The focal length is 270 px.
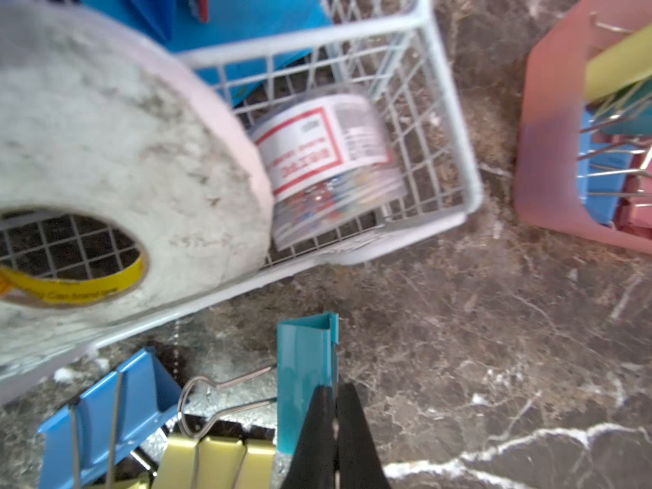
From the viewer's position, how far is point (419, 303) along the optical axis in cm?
16.4

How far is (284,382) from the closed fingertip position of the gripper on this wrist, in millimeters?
18

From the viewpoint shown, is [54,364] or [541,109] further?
[541,109]

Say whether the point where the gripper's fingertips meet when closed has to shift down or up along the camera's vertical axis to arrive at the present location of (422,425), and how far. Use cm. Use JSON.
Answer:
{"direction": "down", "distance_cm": 5.0}

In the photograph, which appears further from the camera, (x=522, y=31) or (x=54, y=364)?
(x=522, y=31)

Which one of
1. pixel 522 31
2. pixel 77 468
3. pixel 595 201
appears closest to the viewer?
pixel 77 468

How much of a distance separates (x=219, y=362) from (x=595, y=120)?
268 millimetres

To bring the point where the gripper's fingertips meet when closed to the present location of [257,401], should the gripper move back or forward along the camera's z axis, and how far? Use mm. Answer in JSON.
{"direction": "forward", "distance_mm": 47}

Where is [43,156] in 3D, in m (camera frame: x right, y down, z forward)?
(-0.062, -0.018, 0.061)

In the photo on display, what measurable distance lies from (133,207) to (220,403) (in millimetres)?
105

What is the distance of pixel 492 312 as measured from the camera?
0.174 metres

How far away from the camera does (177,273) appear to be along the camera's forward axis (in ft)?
0.317

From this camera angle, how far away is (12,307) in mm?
83

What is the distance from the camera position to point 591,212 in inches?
6.45

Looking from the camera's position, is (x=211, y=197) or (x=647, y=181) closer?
(x=211, y=197)

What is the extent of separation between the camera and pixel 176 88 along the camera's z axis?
6.2 cm

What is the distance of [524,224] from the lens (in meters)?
0.181

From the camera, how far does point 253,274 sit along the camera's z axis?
11.4 centimetres

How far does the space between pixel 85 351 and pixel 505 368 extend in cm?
23.4

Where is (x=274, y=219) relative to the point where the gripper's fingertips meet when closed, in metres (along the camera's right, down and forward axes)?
(-0.021, -0.060, 0.006)

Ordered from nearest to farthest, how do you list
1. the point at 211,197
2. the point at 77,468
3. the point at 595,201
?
the point at 211,197 < the point at 77,468 < the point at 595,201

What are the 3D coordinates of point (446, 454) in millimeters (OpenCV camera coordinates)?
(73, 119, 164)

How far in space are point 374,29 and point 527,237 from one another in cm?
16.5

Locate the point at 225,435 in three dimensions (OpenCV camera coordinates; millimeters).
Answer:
(-50, 90, 138)

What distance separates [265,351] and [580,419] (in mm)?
220

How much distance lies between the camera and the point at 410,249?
164mm

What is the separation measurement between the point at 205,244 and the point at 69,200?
0.112ft
